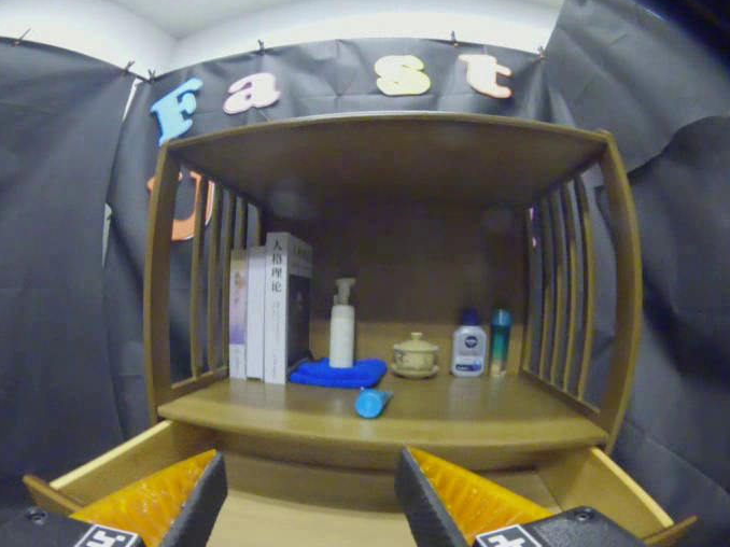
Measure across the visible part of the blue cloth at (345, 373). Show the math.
Real size ≈ 15.0 cm
Edge pixels: (293, 373), (384, 373)
Size in the image = 384 - 293 = 91 px
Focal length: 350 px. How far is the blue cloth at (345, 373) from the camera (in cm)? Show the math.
Distance from the camera = focal length * real size / size in the image = 350 * 15.0 / 91 = 57.7 cm
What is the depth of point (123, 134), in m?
1.023
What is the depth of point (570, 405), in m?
0.362
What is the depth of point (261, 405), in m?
0.431
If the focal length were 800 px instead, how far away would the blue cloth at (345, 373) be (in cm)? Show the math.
Distance from the camera = focal length * real size / size in the image = 800 * 15.0 / 91 = 131.9 cm
